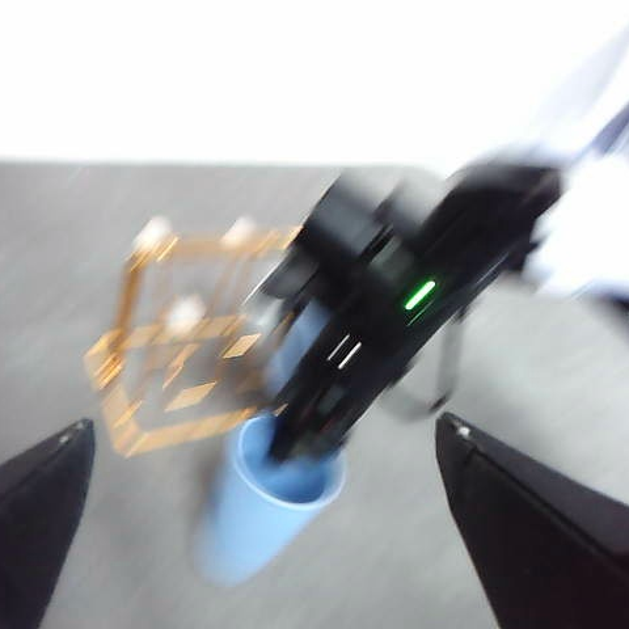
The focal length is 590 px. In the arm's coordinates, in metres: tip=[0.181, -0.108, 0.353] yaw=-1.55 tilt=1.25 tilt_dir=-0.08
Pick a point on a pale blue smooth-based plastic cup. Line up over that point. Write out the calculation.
Pale blue smooth-based plastic cup: pixel (264, 498)
Spot straight below the gripper: below the picture
Gap right in the picture ≈ 0.063 m
Gap up in the picture ≈ 0.135 m
Picture right, in the arm's axes = (cos(yaw), sin(yaw)) = (cos(-1.55), sin(-1.55)) = (0.021, -1.000)
Picture up, in the arm's axes = (-sin(yaw), cos(yaw)) = (1.000, 0.021)
Move = gap right × picture right + gap up × picture up = 0.063 × (0.021, -1.000) + 0.135 × (1.000, 0.021) = (0.136, -0.060) m
Target = tip + move = (0.181, -0.108) + (0.136, -0.060) = (0.317, -0.168) m
Distance to move = √(0.136² + (-0.060)²) = 0.149 m
Lined up to begin with (within 0.02 m)? 0.149 ≥ 0.02, so no
